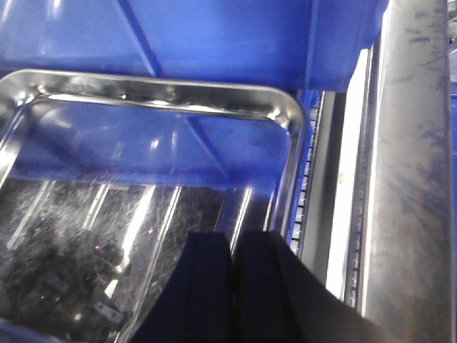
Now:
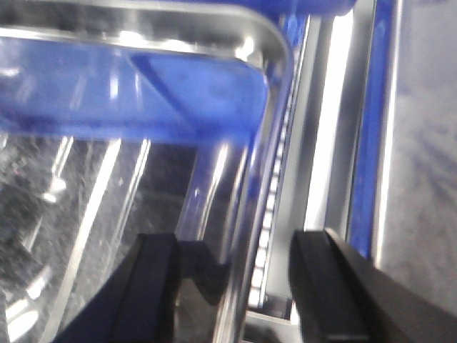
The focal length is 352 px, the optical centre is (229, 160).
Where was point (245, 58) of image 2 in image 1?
[274, 118]
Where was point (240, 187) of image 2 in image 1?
[268, 219]
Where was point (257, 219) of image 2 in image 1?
[284, 229]
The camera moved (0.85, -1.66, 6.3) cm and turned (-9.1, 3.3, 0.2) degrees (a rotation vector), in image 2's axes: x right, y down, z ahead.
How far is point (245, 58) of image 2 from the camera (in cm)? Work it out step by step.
Match in image 1: (274, 118)
Lens distortion: small
Without the rotation = (274, 118) rotated by (9.1, -3.3, -0.2) degrees = (254, 60)
Disparity in x = 254 - 245 = 9 px, too small to triangulate
Depth ≈ 15.6 cm
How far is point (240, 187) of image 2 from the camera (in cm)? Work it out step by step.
Match in image 1: (268, 219)
Lens distortion: small
Without the rotation = (268, 219) rotated by (9.1, -3.3, -0.2) degrees = (247, 162)
Disparity in y = 162 - 187 = -25 px
Pixels from centre = 162 - 160 = 2 px
Depth = (focal length × move down - pixels from centre × move ahead) / disparity = (352 × (-1.66) - 2 × 6.3) / (-25) = (-584.32 - 12.6) / (-25) = -596.92 / (-25) = 23.9 cm
